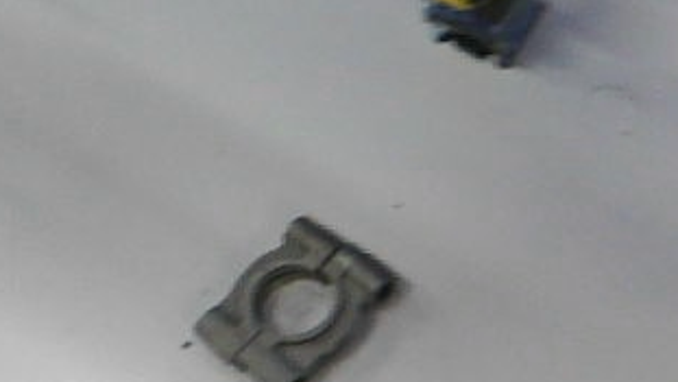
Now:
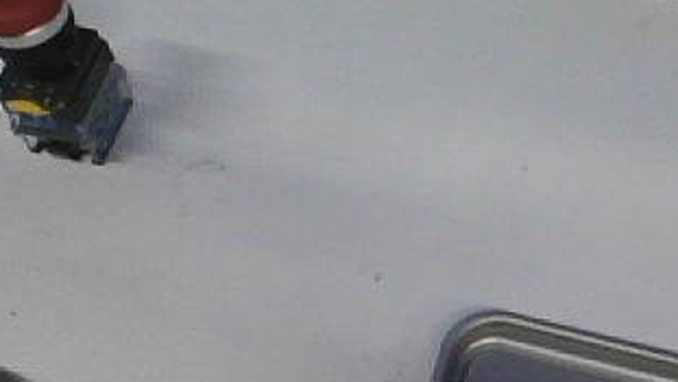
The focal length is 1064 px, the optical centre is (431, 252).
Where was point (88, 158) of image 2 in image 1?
[493, 58]
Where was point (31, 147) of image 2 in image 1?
[436, 36]
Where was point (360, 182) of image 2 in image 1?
out of view
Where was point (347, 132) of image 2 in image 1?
out of view
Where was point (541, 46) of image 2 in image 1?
out of view
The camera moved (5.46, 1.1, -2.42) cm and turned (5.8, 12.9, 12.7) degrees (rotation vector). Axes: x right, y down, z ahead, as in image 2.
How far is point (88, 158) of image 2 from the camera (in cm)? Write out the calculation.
Same point in image 1: (493, 58)
Lens distortion: small
Corrected for the turn = (493, 58) rotated by (-5.8, -12.9, -12.7) degrees = (222, 183)
Disparity in x = 222 − 88 = 134 px
Pixels from centre = 222 − 431 = -209 px
Depth = (focal length × move right − pixels from centre × move ahead) / disparity = (1064 × 5.46 − (-209) × (-2.42)) / 134 = (5809.44 − 505.78) / 134 = 5303.66 / 134 = 39.6 cm
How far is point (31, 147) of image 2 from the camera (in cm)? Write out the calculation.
Same point in image 1: (436, 36)
Lens distortion: small
Corrected for the turn = (436, 36) rotated by (-5.8, -12.9, -12.7) degrees = (159, 172)
Disparity in x = 159 − 31 = 128 px
Pixels from centre = 159 − 431 = -272 px
Depth = (focal length × move right − pixels from centre × move ahead) / disparity = (1064 × 5.46 − (-272) × (-2.42)) / 128 = (5809.44 − 658.24) / 128 = 5151.2 / 128 = 40.2 cm
